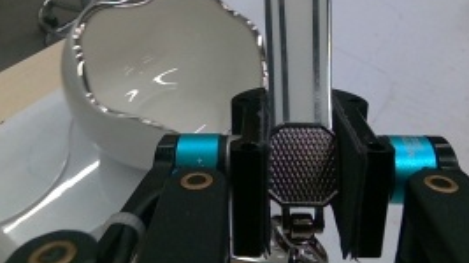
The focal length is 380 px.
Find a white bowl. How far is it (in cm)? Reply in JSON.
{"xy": [164, 55], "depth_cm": 29.5}
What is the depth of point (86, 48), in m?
0.231
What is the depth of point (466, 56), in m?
0.426
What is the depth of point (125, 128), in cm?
20.7
